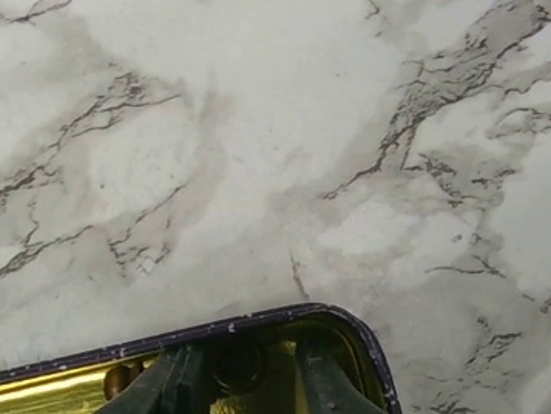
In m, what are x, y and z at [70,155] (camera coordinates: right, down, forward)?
(-0.060, -0.015, 0.197)

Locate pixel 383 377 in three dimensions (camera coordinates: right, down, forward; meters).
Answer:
(0.029, 0.047, 0.179)

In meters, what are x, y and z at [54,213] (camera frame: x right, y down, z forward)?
(-0.064, 0.002, 0.193)

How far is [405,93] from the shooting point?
0.200 meters

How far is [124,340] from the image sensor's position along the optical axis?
0.607 ft

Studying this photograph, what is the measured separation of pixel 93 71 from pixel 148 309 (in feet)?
0.239

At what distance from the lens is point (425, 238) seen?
191 millimetres

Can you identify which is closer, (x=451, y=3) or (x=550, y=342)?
(x=550, y=342)

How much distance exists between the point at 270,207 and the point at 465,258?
0.187ft

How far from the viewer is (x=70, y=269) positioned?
0.622ft

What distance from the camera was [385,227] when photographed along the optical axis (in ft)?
0.628

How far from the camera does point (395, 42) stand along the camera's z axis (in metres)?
0.204

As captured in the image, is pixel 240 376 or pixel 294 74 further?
pixel 294 74

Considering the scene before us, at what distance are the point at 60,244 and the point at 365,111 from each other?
0.096m

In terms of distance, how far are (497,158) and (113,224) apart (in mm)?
112

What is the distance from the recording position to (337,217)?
0.192m

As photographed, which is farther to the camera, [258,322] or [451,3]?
[451,3]

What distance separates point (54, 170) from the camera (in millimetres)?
196

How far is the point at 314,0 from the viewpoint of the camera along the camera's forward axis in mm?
207

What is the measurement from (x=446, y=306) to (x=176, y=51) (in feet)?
0.356
